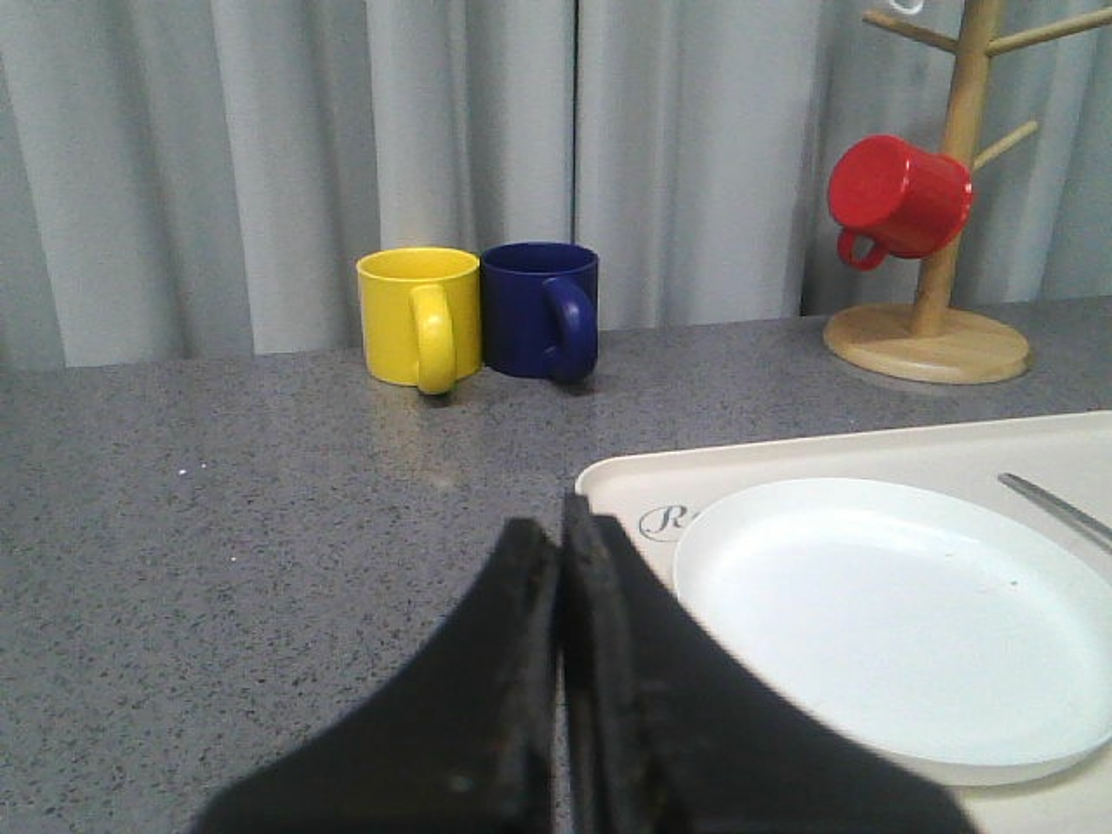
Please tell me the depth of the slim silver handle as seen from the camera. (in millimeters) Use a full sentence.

The distance between the camera and the slim silver handle comes out to 453 mm.

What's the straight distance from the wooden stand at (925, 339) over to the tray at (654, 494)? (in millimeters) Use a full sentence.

The distance from the wooden stand at (925, 339) to the tray at (654, 494) is 311 mm.

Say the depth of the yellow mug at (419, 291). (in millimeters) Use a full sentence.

The yellow mug at (419, 291) is at a depth of 579 mm.

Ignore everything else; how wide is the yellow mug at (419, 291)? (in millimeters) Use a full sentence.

To fit around the yellow mug at (419, 291), the fingers should spread 84 mm.

